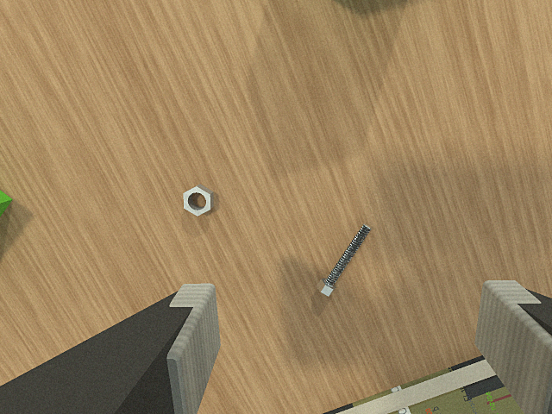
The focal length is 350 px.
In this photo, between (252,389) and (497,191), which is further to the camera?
(252,389)

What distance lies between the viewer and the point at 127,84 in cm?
12.6

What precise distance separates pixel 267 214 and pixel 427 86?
0.07m

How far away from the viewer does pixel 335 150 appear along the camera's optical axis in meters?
0.13

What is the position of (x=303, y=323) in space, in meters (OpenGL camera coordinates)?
(0.011, -0.048, -0.145)

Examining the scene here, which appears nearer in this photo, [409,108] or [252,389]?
[409,108]

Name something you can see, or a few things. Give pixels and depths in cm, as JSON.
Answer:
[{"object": "bolt", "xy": [342, 262], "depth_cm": 13.2}, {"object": "nut", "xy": [192, 206], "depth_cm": 13.2}]

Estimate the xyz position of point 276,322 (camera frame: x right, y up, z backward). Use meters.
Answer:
(0.000, -0.047, -0.146)

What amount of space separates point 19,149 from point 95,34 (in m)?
0.05

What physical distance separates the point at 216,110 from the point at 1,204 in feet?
0.28

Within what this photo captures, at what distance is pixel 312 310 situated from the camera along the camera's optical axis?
0.14 metres

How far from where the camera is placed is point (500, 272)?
0.439 feet

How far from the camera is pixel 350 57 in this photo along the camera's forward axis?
11.8 centimetres

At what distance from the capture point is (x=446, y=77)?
11.8cm

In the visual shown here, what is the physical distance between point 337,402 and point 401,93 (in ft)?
0.43

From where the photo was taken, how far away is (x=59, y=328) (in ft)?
0.50

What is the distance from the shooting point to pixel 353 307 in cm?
14.2
